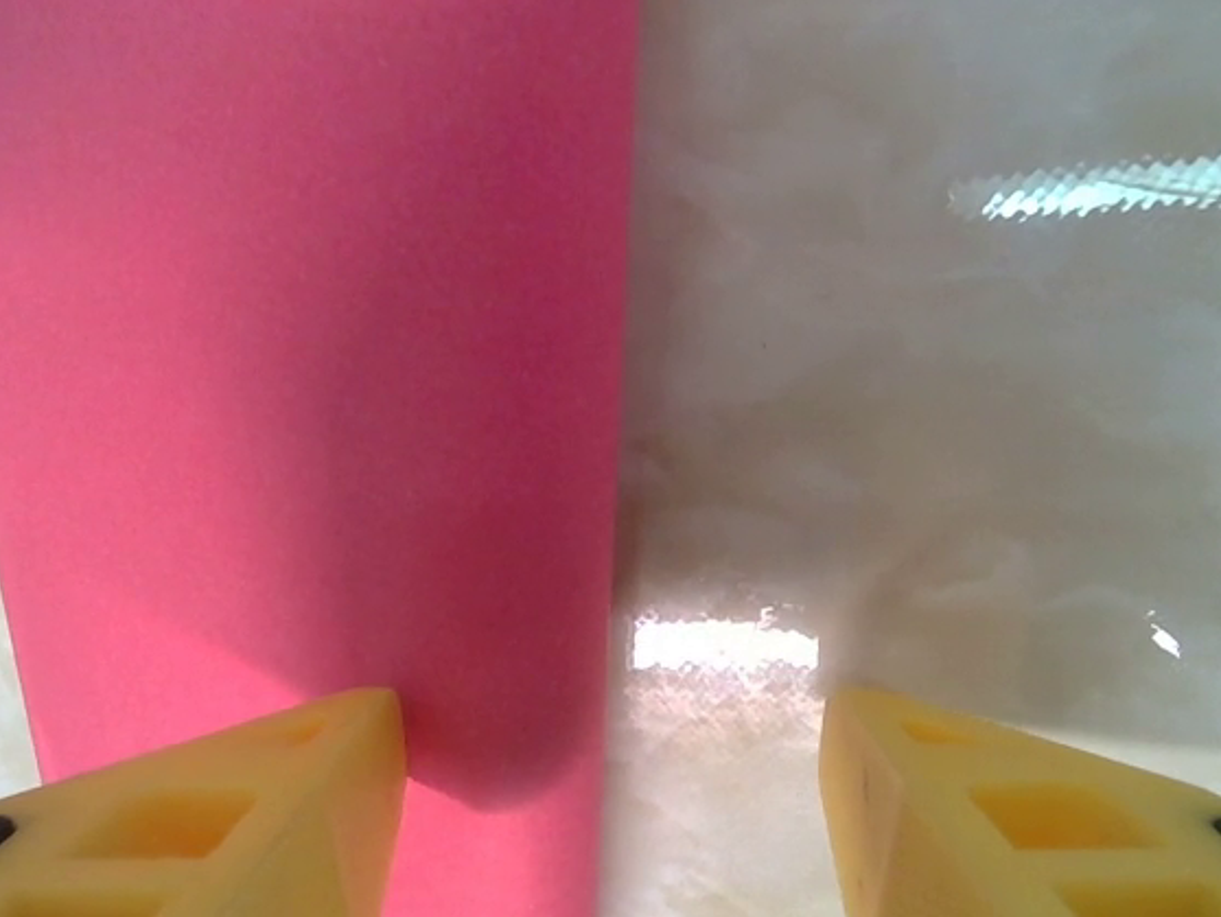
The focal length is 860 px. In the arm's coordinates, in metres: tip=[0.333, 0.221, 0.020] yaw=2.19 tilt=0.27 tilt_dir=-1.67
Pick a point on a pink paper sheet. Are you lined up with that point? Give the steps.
Pink paper sheet: pixel (270, 136)
Where the gripper would land: (621, 709)
Offset right in the picture ≈ -0.031 m
Offset up in the picture ≈ 0.061 m
Picture right, in the arm's axes = (cos(yaw), sin(yaw)) = (cos(2.19), sin(2.19)) = (-0.580, 0.814)
Picture up, in the arm's axes = (-sin(yaw), cos(yaw)) = (-0.814, -0.580)
Move = offset right · picture right + offset up · picture up = -0.031 · (-0.580, 0.814) + 0.061 · (-0.814, -0.580) = (-0.032, -0.061) m
Target = tip + move = (0.333, 0.221) + (-0.032, -0.061) = (0.301, 0.160) m
Length of the move = √((-0.032)² + (-0.061)²) = 0.069 m
Lined up (within 0.02 m)? 0.069 ≥ 0.02, so no
